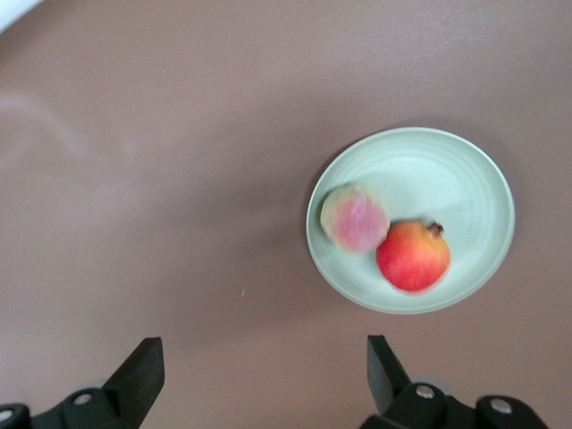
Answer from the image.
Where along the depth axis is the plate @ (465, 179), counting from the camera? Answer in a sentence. Along the camera's viewing axis, the plate @ (465, 179) is 391 millimetres out.
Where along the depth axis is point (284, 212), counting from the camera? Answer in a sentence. Along the camera's viewing axis, point (284, 212) is 446 millimetres out.
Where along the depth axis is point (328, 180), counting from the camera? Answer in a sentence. Along the camera's viewing axis, point (328, 180) is 411 millimetres out.
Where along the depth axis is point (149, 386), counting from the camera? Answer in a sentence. Along the camera's viewing axis, point (149, 386) is 134 millimetres out.
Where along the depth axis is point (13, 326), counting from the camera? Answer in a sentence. Along the camera's viewing axis, point (13, 326) is 591 millimetres out.
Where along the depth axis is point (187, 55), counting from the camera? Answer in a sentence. Along the camera's viewing axis, point (187, 55) is 399 millimetres out.
